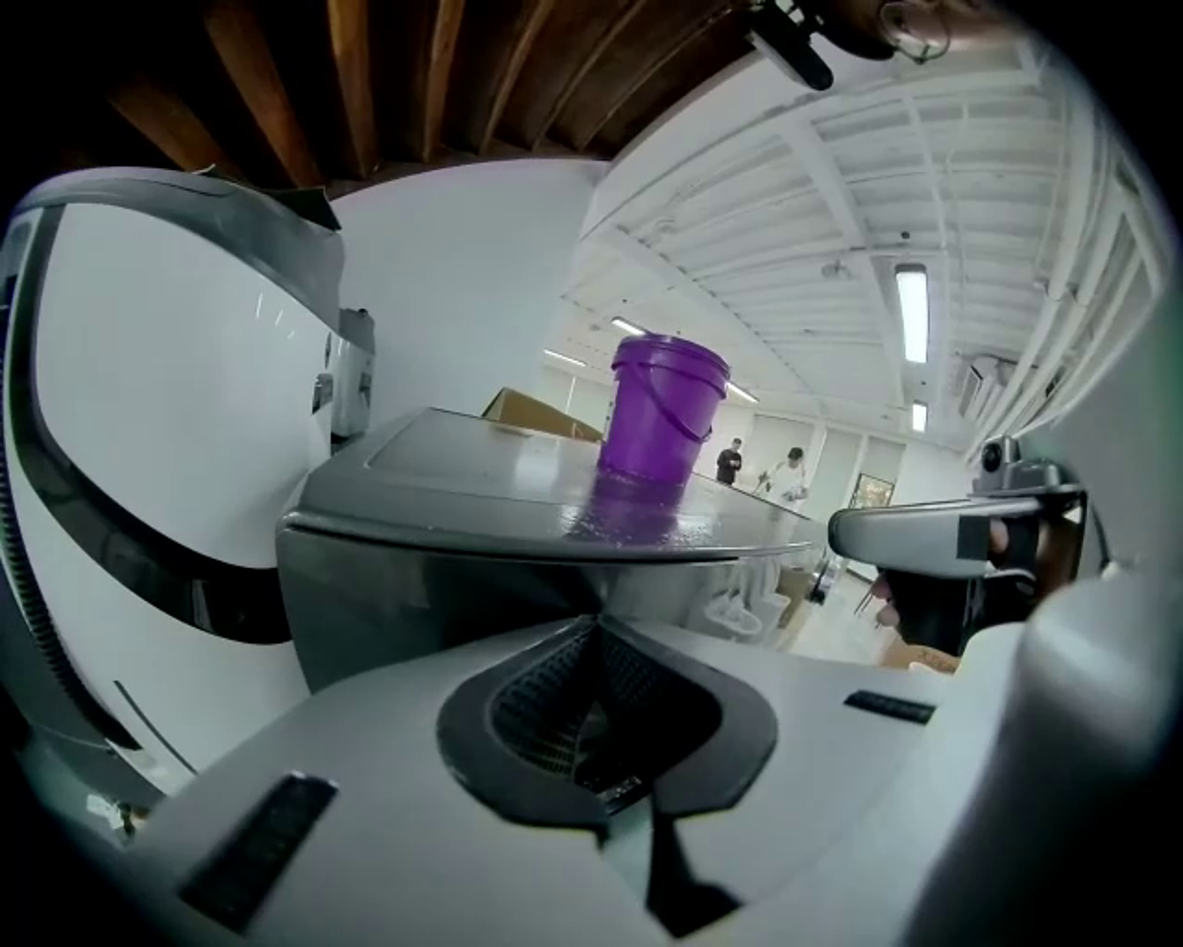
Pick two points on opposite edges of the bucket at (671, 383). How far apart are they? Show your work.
Physical size ≈ 12.8 cm
Edge pixels: (615, 397), (710, 420)
Apparent size = √((710 - 615)² + (420 - 397)²) = 98 px
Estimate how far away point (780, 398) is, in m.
4.53
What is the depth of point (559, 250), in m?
1.31
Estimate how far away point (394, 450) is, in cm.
14.6
